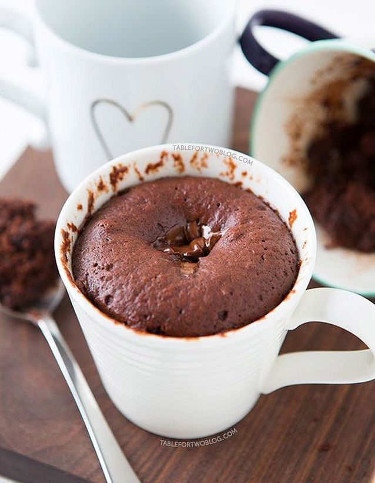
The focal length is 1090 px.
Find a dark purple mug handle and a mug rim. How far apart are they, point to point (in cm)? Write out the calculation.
Dark purple mug handle: pixel (283, 24), depth ≈ 45.6 cm
Mug rim: pixel (167, 339), depth ≈ 33.9 cm
Gap across the image ≈ 13.0 cm
Depth gap = 45.6 − 33.9 = 11.7 cm
Straight-line distance = √(gap across the image² + depth gap²) = √(13.0² + 11.7²) = 17.5 cm
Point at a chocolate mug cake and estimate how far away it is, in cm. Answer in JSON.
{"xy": [185, 257], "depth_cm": 37.2}
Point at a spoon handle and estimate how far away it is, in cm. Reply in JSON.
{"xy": [88, 408], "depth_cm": 40.1}
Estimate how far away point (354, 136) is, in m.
0.50
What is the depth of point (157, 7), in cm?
48.2
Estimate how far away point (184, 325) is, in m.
0.35
